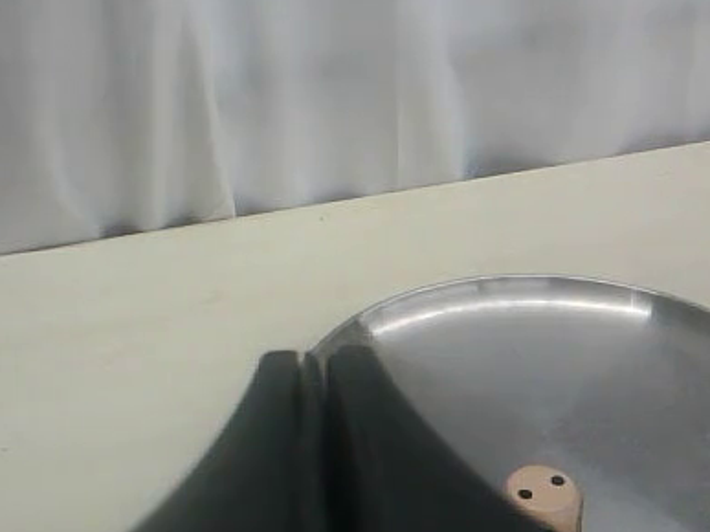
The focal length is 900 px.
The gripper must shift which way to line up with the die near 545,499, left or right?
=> right
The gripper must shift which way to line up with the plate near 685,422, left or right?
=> right
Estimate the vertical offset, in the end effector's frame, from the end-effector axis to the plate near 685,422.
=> down 6.7 inches
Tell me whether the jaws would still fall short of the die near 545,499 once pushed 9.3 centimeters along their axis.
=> yes
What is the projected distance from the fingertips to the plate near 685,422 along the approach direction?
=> 10.4 inches
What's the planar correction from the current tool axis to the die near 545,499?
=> right 3.5 inches and down 6.3 inches
